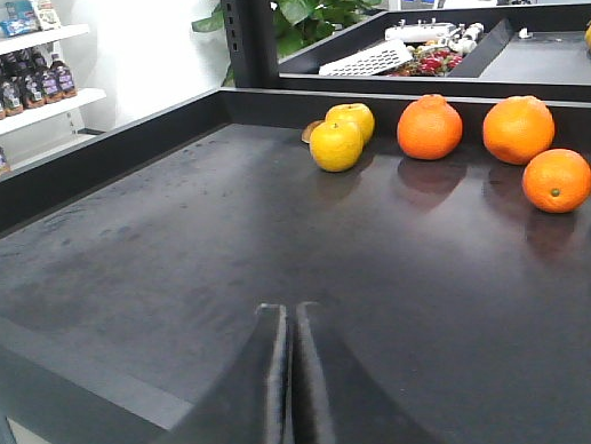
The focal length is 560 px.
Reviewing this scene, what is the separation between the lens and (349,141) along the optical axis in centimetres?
86.2

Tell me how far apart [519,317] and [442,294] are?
0.074 metres

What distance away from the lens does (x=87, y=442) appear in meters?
0.453

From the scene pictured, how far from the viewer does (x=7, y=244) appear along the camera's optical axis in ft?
2.566

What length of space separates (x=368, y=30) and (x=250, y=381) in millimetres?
1707

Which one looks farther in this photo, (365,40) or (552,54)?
(365,40)

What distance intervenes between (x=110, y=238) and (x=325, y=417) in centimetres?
73.3

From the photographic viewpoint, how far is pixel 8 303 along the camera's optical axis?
0.645 meters

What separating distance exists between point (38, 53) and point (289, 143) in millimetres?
2186

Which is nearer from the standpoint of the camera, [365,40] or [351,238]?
[351,238]

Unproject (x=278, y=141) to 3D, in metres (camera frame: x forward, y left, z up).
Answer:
(1.050, 0.033, 0.150)

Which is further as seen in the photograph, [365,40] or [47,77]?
[47,77]

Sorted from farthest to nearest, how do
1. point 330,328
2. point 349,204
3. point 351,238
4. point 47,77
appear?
point 47,77, point 349,204, point 351,238, point 330,328

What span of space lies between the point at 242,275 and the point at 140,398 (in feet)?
0.868

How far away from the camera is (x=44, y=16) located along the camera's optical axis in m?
2.707

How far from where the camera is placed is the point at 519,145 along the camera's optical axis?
792 mm

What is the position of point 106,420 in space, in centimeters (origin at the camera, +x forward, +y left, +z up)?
(41.1, 13.5, -14.2)

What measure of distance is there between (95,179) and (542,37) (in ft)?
4.036

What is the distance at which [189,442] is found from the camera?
0.069m

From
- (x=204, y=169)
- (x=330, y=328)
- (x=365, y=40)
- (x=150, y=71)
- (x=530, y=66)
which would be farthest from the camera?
(x=150, y=71)

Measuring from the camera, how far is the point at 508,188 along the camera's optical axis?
0.774 m

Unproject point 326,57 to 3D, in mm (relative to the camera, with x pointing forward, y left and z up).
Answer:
(1492, -81, 436)

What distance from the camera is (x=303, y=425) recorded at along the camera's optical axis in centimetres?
9.8
